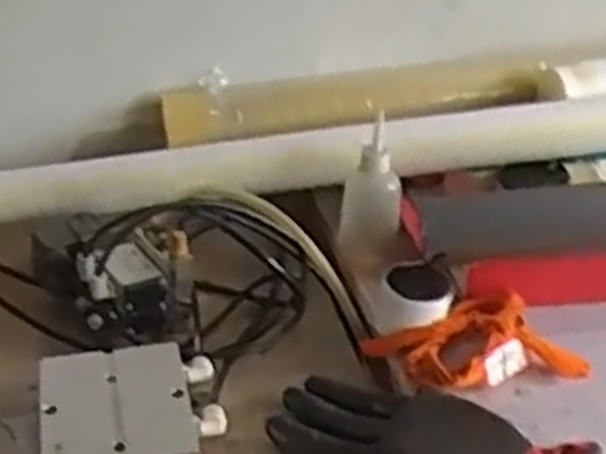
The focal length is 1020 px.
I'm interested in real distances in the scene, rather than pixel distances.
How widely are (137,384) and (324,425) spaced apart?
0.130m

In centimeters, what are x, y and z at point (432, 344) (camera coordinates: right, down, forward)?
(9.3, 8.5, 76.0)

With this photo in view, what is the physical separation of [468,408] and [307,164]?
27.4 cm

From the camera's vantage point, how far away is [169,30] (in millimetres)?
1011

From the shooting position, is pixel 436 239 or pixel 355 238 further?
pixel 355 238

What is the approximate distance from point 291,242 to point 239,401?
134 mm

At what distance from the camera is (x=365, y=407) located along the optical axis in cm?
72.2

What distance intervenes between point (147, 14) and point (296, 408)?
17.69 inches

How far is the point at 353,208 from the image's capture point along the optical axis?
0.866 metres

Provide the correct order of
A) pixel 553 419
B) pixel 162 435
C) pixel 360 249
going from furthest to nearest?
pixel 360 249
pixel 553 419
pixel 162 435

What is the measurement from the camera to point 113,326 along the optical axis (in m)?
0.791

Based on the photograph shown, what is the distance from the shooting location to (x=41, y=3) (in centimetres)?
94.9

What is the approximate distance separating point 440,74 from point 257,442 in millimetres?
451

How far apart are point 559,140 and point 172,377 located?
440mm

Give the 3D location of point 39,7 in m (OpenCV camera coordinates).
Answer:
(-0.251, -0.209, 0.951)

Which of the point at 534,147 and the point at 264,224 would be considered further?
the point at 534,147

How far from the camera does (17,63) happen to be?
1029 mm

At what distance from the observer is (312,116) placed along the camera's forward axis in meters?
0.994

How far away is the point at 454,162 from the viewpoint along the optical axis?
933mm

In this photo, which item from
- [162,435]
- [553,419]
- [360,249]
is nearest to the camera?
[162,435]

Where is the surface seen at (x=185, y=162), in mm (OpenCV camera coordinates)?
(-105, -57, 901)

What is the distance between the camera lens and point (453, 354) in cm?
77.4

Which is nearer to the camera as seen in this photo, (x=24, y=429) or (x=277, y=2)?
(x=24, y=429)
